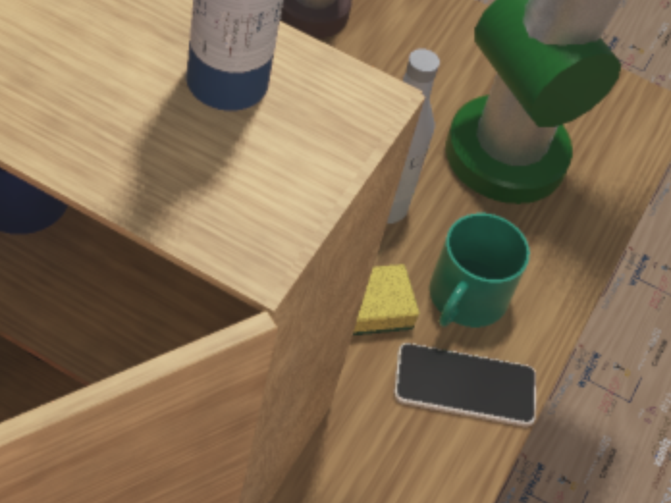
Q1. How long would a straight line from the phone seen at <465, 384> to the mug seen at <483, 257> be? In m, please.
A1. 0.16 meters

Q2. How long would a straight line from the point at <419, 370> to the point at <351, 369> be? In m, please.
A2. 0.07 meters

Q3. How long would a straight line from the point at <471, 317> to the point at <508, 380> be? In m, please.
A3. 0.08 meters

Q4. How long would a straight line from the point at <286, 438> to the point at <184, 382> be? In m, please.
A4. 0.35 meters

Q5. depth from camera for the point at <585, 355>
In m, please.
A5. 2.32 meters

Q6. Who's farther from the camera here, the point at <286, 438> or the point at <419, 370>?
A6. the point at <419, 370>

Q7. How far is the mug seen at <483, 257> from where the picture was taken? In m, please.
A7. 1.46 meters

